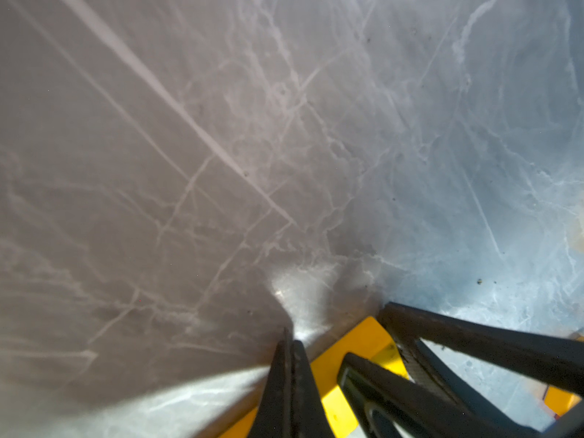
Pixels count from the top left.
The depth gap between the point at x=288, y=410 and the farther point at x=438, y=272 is 54 mm.
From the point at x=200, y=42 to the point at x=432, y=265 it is 121 mm.
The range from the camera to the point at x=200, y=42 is 60 mm.
